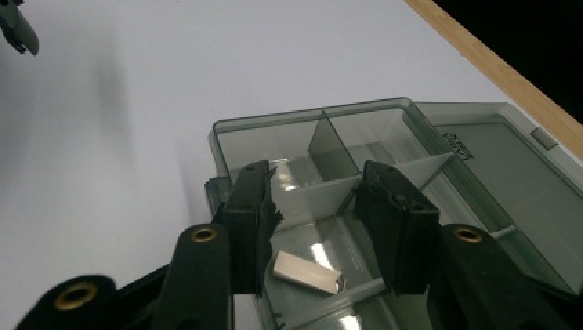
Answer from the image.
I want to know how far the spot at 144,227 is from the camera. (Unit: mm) around 157 millimetres
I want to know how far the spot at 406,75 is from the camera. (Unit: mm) around 294 millimetres
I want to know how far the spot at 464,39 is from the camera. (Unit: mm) around 410 millimetres
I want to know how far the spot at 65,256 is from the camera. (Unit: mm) around 142 millimetres
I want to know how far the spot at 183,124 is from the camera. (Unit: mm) around 204 millimetres
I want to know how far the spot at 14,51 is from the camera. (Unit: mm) around 215 millimetres
